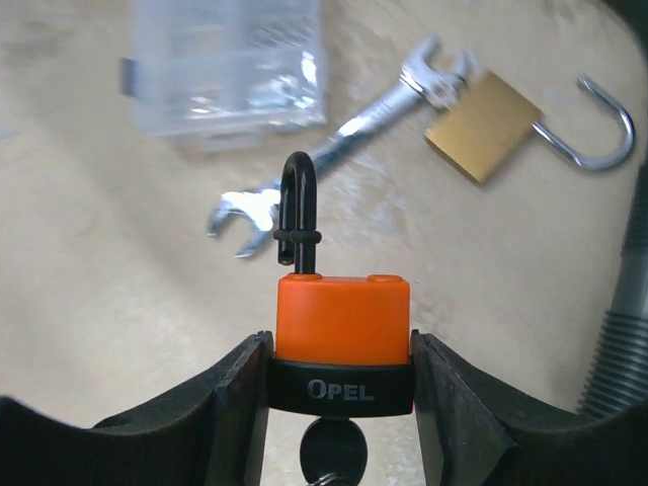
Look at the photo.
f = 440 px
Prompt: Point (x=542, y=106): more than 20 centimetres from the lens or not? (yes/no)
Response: Yes

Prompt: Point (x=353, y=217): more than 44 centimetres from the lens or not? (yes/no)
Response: No

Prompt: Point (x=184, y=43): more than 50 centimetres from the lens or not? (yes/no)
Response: No

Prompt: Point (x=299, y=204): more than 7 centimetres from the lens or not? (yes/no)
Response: Yes

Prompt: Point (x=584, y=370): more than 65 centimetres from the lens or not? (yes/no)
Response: No

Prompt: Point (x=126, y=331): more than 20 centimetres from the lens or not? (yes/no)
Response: Yes

